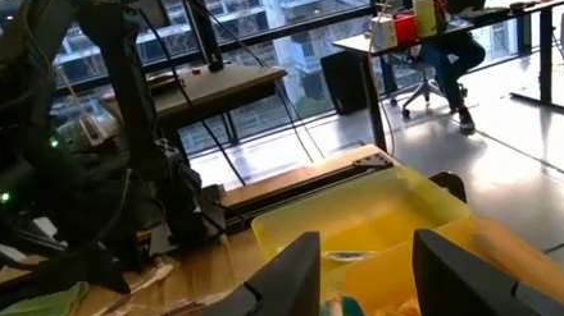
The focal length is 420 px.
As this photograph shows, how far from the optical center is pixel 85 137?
4.040ft

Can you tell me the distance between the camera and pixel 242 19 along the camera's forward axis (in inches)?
143.95

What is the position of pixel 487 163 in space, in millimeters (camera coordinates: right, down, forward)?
(1265, 30, 2419)

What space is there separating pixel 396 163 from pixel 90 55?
10.637ft

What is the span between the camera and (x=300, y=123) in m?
3.84

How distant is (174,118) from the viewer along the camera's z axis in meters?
1.14

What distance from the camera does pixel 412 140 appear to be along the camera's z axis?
3.03 m

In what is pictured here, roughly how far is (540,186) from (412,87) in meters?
1.85

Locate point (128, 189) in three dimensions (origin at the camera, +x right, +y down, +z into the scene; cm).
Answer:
(-16.7, 3.6, 48.1)

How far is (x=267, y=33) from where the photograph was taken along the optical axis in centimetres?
368.8

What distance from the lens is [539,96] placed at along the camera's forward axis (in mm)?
3004

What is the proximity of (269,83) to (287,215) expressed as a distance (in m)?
0.69

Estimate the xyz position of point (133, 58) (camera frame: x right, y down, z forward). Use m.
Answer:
(-0.208, -0.142, 0.627)

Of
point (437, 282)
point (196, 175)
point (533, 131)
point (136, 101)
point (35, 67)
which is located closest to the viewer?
point (437, 282)

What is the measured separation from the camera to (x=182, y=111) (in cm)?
114.0

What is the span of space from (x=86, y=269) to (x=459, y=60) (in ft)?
10.61

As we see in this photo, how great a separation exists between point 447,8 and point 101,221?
2.54 meters

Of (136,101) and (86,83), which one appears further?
(86,83)

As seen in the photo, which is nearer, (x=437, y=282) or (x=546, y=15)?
(x=437, y=282)

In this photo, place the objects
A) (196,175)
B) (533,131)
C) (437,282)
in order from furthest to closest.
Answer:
(533,131) → (196,175) → (437,282)

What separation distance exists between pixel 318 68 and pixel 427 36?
1599 millimetres

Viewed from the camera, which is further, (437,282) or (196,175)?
(196,175)

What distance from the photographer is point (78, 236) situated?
46.3 cm
